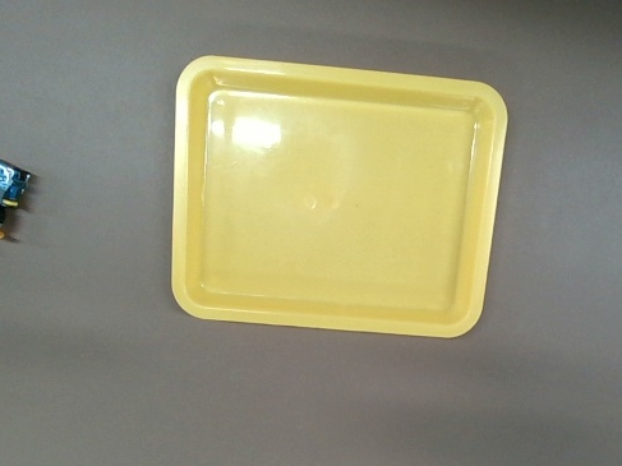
<question>is the tray thinner than 20 centimetres across</question>
<answer>No</answer>
<question>Tell me the distance between the camera and the tray. A rough figure will do. Don't use digits.</question>
<answer>Fifty-three centimetres</answer>
